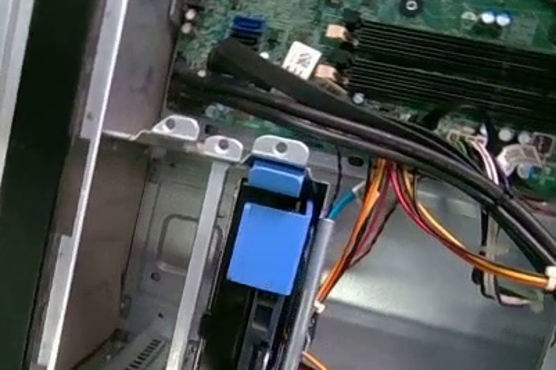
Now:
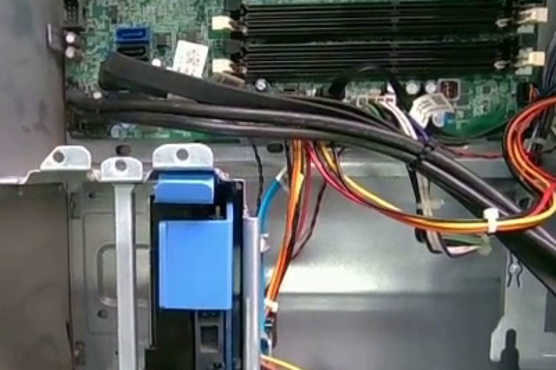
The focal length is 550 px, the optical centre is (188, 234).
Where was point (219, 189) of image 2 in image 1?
[305, 186]
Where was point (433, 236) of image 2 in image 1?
[489, 280]
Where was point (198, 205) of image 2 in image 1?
[284, 196]
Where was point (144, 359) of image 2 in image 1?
[199, 321]
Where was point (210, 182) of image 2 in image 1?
[300, 178]
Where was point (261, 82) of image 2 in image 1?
[358, 96]
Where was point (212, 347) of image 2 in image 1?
[263, 325]
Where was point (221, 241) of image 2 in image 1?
[295, 233]
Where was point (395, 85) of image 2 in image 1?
[490, 128]
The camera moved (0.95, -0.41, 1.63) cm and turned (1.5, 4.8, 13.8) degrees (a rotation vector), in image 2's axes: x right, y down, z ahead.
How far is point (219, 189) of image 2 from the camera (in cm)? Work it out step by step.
In image 1: (305, 186)
Lens distortion: small
Without the rotation = (305, 186) rotated by (-1.5, -4.8, -13.8) degrees = (245, 180)
Parallax in x = 245 - 219 = 26 px
Pixels from centre = 245 - 188 = 57 px
Depth = (focal length · move right - pixels from centre · move ahead) / parallax = (550 · 0.95 - 57 · 1.63) / 26 = (522.5 - 92.91) / 26 = 429.59 / 26 = 16.5 cm
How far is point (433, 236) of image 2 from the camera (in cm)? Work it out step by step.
In image 1: (489, 280)
Lens distortion: small
Without the rotation = (489, 280) rotated by (-1.5, -4.8, -13.8) degrees = (436, 227)
Parallax in y = 227 - 236 = -9 px, too small to triangulate
Depth by eye ≈ 24.8 cm
